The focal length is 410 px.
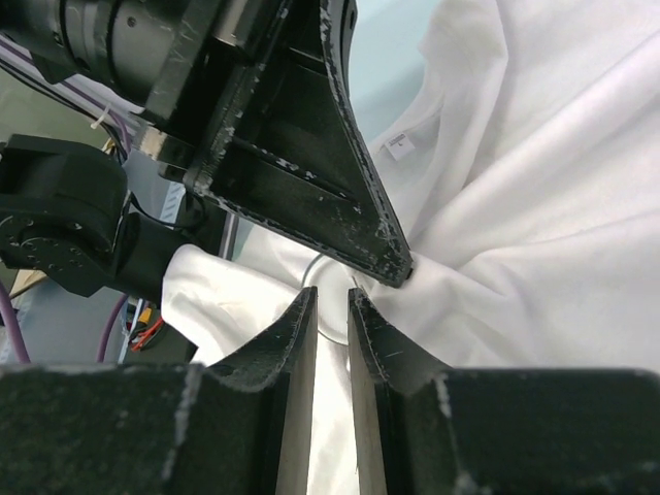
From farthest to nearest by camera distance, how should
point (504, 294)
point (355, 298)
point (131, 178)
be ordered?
point (131, 178), point (504, 294), point (355, 298)

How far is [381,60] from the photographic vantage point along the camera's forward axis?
1.058ft

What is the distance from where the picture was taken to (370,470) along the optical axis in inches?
2.84

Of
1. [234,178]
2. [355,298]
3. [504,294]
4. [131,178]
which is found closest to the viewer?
[355,298]

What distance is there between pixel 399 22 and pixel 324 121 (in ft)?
0.766

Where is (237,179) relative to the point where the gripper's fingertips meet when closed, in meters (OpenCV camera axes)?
(-0.035, -0.043, 0.000)

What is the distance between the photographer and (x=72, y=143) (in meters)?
0.278

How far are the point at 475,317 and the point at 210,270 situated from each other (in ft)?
0.645

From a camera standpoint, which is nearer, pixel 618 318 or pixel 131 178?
pixel 618 318

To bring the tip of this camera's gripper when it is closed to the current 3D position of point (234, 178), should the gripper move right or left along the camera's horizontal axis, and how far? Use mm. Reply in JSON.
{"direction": "left", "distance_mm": 36}

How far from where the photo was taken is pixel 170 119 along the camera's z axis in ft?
0.441

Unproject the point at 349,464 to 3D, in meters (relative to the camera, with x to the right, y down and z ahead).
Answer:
(0.007, 0.098, 0.184)

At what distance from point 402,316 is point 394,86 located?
191mm

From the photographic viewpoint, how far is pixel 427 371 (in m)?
0.074

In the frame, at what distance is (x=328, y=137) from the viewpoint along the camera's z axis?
0.148 meters

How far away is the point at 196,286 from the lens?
30.0 centimetres

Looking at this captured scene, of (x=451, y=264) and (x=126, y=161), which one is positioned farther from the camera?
(x=126, y=161)

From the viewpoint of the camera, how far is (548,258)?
0.559 ft

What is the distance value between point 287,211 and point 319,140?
29mm

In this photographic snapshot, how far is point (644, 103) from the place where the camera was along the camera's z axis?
0.162 meters

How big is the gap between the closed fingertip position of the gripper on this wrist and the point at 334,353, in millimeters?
69

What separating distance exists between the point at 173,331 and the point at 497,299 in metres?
0.260

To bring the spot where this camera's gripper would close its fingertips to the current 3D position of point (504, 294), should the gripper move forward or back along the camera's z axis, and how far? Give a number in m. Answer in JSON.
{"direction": "forward", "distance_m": 0.025}

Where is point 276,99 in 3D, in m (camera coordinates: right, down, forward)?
(-0.021, -0.056, 0.149)

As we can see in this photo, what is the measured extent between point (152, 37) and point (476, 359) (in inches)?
6.91

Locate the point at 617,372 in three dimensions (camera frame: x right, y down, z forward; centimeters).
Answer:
(2.5, 1.1, 3.5)
